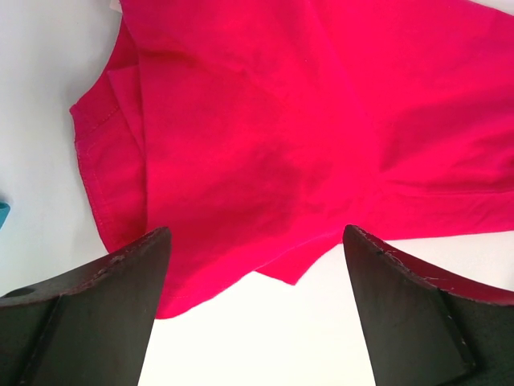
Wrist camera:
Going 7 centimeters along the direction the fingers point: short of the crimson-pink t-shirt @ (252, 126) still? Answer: yes
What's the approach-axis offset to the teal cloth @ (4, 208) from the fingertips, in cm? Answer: 3.8
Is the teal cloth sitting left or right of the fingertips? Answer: left
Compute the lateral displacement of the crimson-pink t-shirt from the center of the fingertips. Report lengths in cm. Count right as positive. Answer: -0.3
